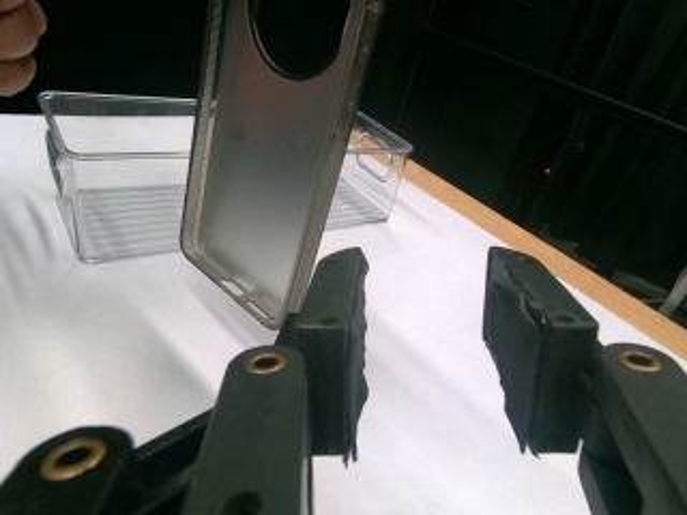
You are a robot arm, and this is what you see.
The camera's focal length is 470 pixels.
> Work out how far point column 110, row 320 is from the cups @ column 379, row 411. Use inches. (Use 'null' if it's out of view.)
null
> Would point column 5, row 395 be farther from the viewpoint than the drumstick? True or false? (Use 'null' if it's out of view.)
null
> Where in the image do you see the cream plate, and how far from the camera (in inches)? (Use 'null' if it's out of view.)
null
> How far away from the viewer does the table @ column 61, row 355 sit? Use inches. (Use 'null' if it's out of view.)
About 9.6 inches
